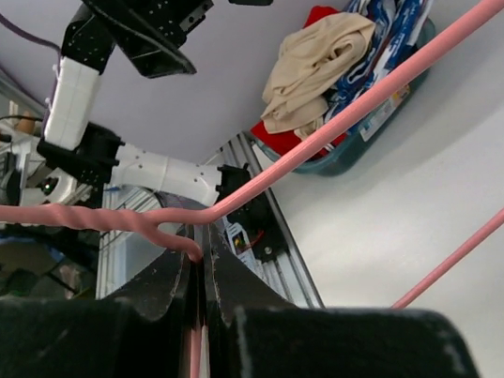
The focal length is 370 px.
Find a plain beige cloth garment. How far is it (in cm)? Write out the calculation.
Position in the image: (316, 54)
Edge pixels: (267, 130), (347, 13)
Size in the image = sqrt((347 - 267)^2 + (130 - 13)^2) = 142 px
Actual size ≈ 25.3 cm
Distance = focal length * actual size / size in the image = 370 * 25.3 / 142 = 65.9 cm
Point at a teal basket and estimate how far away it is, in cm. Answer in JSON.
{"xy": [347, 153], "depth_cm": 65.7}
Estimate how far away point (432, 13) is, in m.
0.761
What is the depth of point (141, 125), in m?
0.934
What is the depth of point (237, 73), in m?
0.887
